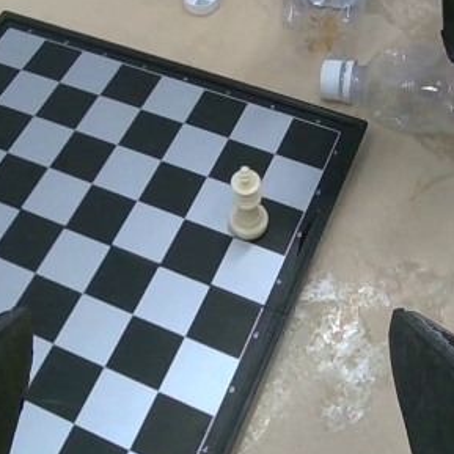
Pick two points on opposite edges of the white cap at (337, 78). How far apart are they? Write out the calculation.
Real size: about 3.0 cm
Opposite edges: (336, 100), (338, 60)
Size in the image = sqrt((338 - 336)^2 + (100 - 60)^2) = 40 px
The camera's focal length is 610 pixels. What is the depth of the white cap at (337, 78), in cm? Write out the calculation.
Distance from the camera = focal length * real size / size in the image = 610 * 3.0 / 40 = 45.8 cm
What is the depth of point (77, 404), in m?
0.35
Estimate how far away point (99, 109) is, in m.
0.45
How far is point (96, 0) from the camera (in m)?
0.54
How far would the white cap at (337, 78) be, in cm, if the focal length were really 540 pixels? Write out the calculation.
Distance from the camera = focal length * real size / size in the image = 540 * 3.0 / 40 = 40.5 cm
